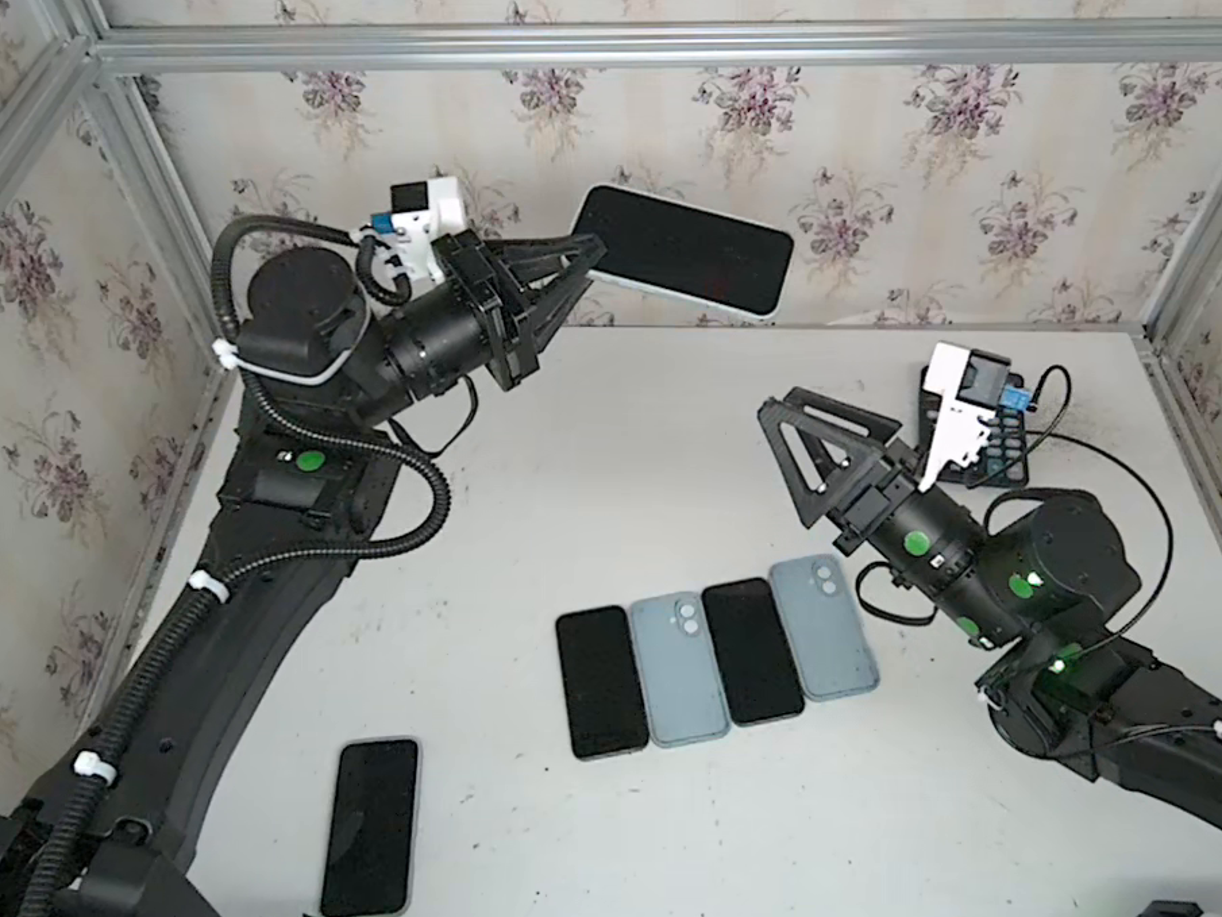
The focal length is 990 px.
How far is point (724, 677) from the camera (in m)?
0.932
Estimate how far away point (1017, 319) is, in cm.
129.2
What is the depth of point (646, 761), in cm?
88.8
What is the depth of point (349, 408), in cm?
54.7
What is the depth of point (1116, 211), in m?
1.173
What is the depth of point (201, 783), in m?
0.448
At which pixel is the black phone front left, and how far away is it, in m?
(367, 871), 0.807 m
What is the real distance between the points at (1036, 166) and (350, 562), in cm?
92.4
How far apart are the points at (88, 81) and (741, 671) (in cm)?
83.8
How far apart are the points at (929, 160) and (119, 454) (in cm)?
92.5
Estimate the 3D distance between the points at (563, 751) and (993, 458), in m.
0.560
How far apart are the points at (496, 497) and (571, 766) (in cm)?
31.2
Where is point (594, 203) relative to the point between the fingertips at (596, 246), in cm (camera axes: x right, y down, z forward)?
-0.3, -3.3, 2.1
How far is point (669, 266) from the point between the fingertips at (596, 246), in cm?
5.1
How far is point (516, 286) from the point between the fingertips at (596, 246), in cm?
7.1
